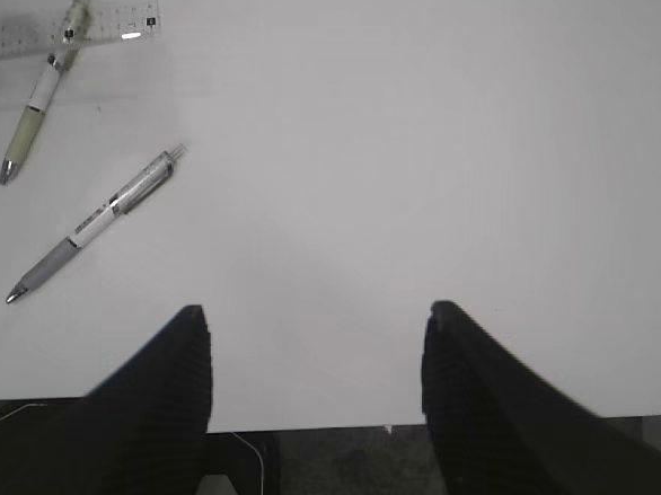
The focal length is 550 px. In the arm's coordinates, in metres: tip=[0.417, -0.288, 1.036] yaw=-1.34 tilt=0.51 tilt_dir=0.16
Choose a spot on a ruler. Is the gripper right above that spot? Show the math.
Ruler: at (71, 24)
Where the gripper would land: (292, 271)
Error right in the image ~ -0.156 m
Error up in the image ~ 0.176 m
Image right, in the arm's axes = (cos(yaw), sin(yaw)) = (cos(-1.34), sin(-1.34)) = (0.229, -0.973)
Image up, in the arm's axes = (-sin(yaw), cos(yaw)) = (0.973, 0.229)
Move = error right * image right + error up * image up = -0.156 * (0.229, -0.973) + 0.176 * (0.973, 0.229) = (0.136, 0.192) m
Goal = tip + move = (0.417, -0.288) + (0.136, 0.192) = (0.553, -0.096) m
Length of the move = sqrt(0.136**2 + 0.192**2) = 0.235 m
Lined up (within 0.02 m)? 0.235 >= 0.02, so no
